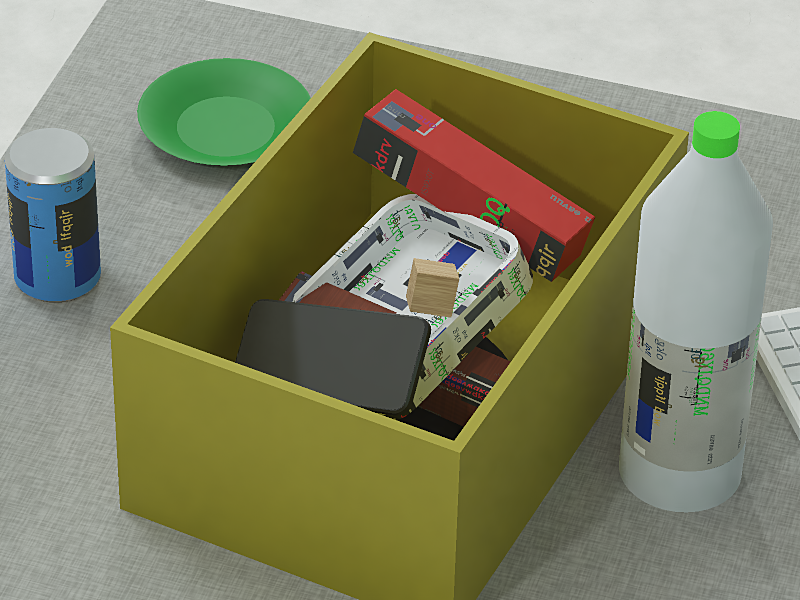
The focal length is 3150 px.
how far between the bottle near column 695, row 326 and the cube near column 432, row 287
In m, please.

Straight line: 0.19 meters.

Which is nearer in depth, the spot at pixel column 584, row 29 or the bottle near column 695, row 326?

That would be the bottle near column 695, row 326.

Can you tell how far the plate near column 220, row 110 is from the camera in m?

That's 2.56 meters.

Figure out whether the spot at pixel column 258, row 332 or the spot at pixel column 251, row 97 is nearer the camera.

the spot at pixel column 258, row 332

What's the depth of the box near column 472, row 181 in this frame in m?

Depth: 2.24 meters.

